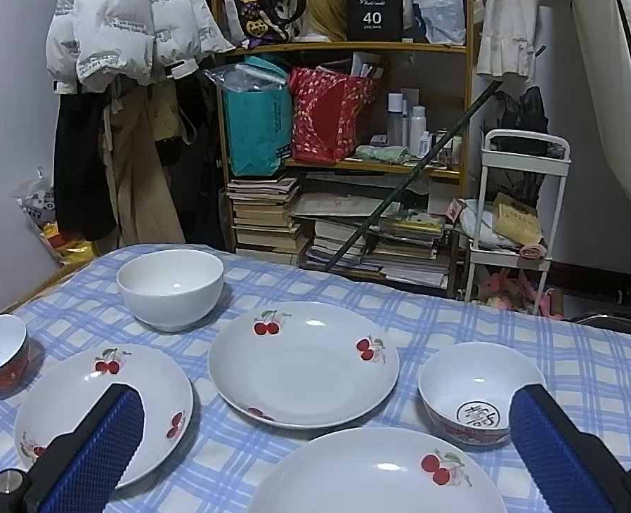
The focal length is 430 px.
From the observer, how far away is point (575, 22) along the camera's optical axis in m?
0.84

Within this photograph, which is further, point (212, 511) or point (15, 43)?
point (15, 43)

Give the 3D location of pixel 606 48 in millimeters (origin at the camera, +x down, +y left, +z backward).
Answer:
(-402, -555, -623)

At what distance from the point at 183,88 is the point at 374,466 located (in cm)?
123.3

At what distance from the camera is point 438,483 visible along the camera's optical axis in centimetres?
30.4

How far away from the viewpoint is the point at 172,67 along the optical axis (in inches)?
39.23

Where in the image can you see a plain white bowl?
(171,289)

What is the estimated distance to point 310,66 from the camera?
3.612 ft

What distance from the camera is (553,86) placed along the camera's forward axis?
1086 mm

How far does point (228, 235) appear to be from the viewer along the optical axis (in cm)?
136.0

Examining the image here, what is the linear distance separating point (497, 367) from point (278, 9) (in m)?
1.06

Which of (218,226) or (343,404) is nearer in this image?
(343,404)

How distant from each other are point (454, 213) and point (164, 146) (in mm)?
867

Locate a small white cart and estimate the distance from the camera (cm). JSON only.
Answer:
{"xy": [525, 161], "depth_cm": 81.8}

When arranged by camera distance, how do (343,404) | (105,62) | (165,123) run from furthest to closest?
(165,123) → (105,62) → (343,404)

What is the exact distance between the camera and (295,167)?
124.1 cm

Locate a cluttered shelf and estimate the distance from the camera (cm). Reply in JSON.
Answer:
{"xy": [350, 162], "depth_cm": 114.5}

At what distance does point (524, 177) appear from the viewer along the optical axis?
1.06 meters

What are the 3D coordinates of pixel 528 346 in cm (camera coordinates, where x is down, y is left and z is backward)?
(10.5, -24.9, -45.7)

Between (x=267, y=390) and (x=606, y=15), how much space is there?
0.83 metres
